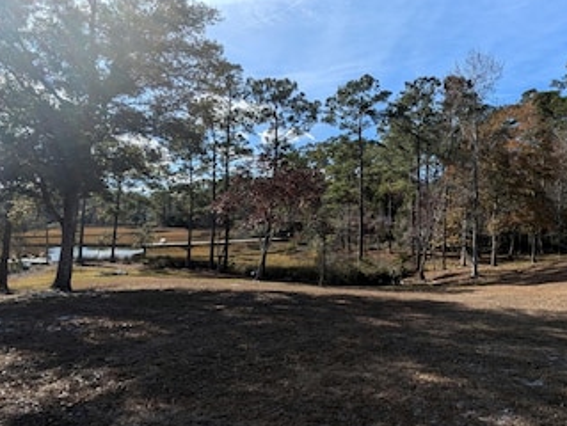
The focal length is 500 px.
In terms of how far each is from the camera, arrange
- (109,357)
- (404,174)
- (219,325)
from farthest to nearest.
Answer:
(404,174) → (219,325) → (109,357)

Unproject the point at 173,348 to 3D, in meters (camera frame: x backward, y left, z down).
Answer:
(-6.38, 1.26, 1.64)

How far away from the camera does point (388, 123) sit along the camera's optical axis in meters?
28.6

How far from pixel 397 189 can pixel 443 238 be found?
9.17 meters

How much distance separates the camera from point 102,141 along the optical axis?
13.5 meters

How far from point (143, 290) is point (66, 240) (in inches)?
90.2

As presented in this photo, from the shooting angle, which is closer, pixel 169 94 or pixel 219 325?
pixel 219 325

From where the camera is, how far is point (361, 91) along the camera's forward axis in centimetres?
2837

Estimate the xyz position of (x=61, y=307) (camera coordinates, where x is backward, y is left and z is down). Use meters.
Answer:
(-9.76, 3.81, 1.68)

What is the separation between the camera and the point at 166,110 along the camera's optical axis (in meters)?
13.6

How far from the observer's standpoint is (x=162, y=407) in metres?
4.44

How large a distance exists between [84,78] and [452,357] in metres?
10.8

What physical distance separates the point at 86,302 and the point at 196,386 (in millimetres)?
6490

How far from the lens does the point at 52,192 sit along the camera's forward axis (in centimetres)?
1484

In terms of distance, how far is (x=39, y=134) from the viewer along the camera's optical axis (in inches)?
493

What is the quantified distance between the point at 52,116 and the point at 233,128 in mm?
17311

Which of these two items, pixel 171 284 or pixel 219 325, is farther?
pixel 171 284

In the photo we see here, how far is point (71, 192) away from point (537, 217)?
17291 millimetres

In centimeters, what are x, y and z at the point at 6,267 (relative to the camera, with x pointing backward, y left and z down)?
(-2031, 976, 196)

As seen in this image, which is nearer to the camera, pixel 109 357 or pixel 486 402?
pixel 486 402

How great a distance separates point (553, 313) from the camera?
8608 millimetres

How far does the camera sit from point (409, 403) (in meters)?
4.15

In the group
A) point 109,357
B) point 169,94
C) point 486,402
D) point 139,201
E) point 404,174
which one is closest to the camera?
point 486,402
